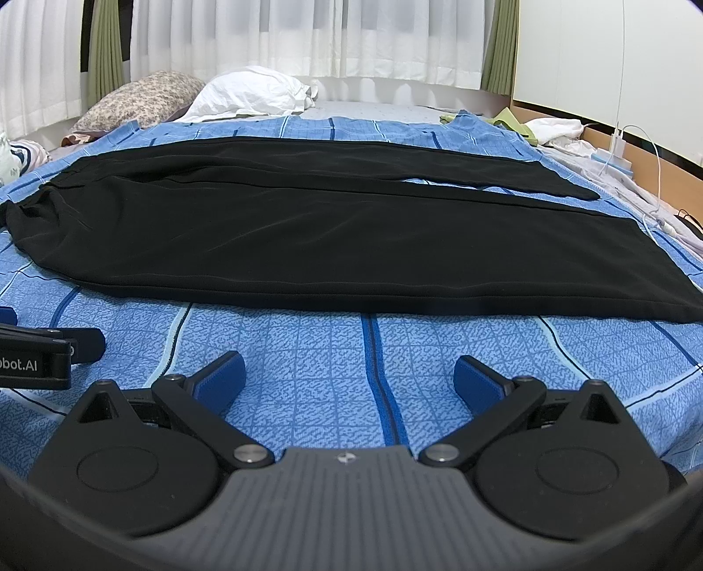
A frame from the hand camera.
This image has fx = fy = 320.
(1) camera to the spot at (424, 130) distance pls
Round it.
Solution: roughly 70 cm
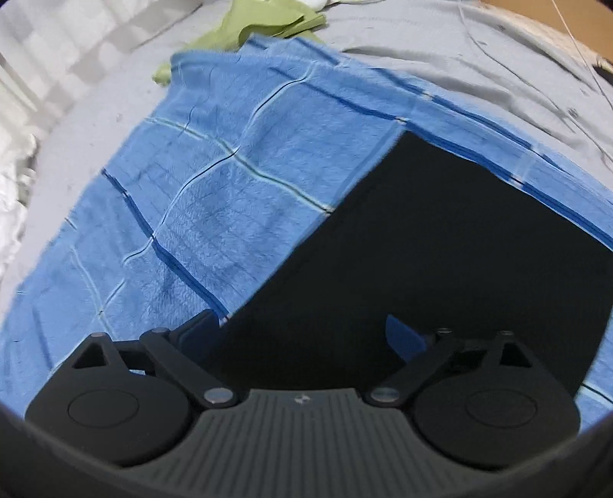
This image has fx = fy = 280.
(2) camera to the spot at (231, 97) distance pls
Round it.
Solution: roughly 24 cm
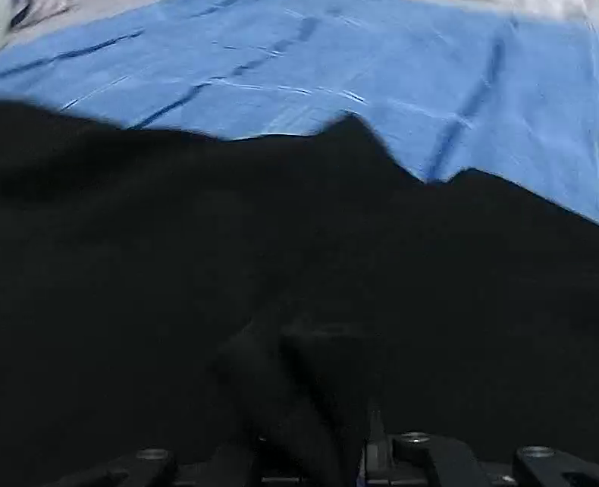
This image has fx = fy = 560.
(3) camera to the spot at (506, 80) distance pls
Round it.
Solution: roughly 43 cm
